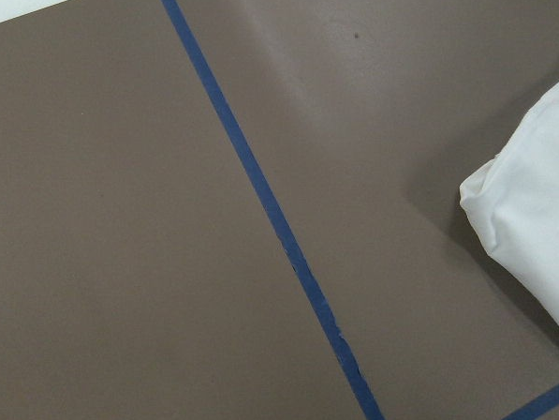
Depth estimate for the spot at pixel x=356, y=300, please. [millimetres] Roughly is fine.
Approximately 287 millimetres.

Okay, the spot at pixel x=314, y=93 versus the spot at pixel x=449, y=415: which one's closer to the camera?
The spot at pixel x=449, y=415.

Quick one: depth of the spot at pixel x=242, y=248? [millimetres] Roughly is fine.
Approximately 291 millimetres.

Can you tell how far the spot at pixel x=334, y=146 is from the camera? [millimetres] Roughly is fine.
Approximately 315 millimetres.

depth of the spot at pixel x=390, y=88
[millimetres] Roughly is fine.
Approximately 331 millimetres.

